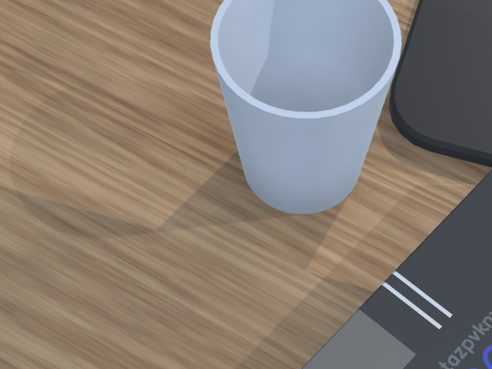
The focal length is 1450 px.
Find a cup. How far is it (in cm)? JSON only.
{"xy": [304, 78], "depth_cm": 64.7}
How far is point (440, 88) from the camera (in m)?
0.666
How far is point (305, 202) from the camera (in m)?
0.633
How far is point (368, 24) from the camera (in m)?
0.600
